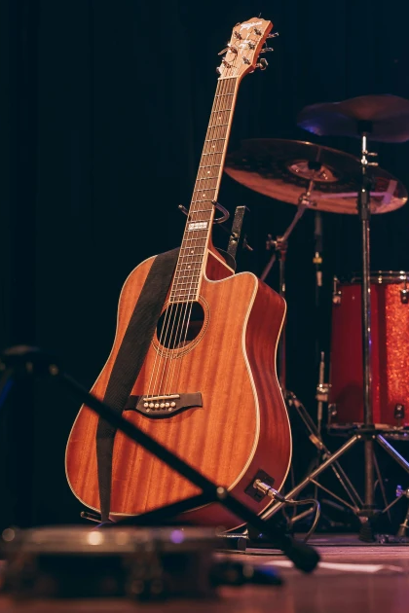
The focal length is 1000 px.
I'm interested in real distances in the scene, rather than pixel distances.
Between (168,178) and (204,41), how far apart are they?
632mm

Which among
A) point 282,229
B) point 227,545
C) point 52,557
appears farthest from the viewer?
point 282,229

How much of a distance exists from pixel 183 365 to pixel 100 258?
4.09 ft

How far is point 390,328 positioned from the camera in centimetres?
386

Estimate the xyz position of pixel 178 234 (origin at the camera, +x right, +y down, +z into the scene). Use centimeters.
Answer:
(-11, -30, 418)

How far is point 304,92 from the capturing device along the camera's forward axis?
4.39m

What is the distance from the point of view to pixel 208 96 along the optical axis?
14.0ft

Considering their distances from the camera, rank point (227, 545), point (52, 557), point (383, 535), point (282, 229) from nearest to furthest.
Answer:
point (52, 557), point (227, 545), point (383, 535), point (282, 229)

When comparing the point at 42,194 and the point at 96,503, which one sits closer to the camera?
the point at 96,503

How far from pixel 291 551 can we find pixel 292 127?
2.99m

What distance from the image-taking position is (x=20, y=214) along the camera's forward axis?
148 inches

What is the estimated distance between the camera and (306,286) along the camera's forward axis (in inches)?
172

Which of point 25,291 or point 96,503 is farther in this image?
point 25,291

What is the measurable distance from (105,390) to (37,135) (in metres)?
1.34

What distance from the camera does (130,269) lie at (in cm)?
410

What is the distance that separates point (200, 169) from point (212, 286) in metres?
0.46

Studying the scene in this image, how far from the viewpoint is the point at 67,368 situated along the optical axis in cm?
401

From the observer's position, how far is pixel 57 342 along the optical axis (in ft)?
13.0

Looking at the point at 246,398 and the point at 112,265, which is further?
the point at 112,265

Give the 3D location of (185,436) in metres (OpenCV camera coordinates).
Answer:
(-0.05, 0.36, 2.81)

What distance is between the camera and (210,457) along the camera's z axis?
9.06 ft

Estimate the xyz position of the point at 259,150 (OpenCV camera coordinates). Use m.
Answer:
(0.20, -0.57, 3.65)

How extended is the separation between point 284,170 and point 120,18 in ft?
3.28
